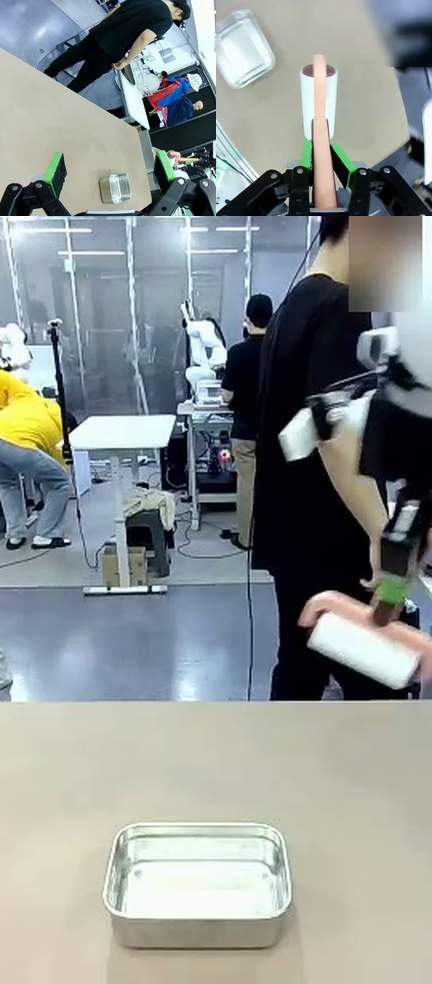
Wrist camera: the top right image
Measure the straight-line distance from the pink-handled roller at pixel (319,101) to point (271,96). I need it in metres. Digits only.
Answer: 0.32
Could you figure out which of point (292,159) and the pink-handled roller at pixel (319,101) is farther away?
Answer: point (292,159)
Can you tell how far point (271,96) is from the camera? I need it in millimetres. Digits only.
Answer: 450
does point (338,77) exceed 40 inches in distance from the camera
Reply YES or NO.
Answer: NO
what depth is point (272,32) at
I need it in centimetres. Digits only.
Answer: 41
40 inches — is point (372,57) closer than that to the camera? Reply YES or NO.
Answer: YES
